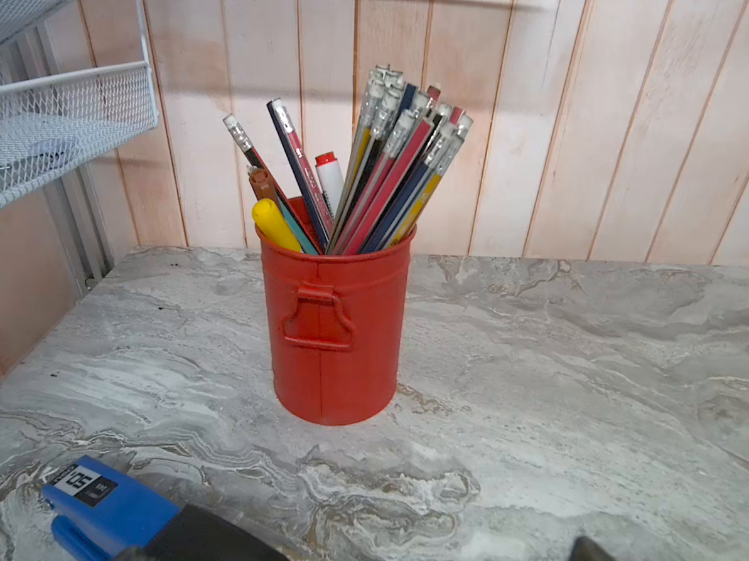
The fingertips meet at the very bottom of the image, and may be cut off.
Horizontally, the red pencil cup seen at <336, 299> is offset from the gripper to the left.
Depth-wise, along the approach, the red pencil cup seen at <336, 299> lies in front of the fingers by 13.9 cm.
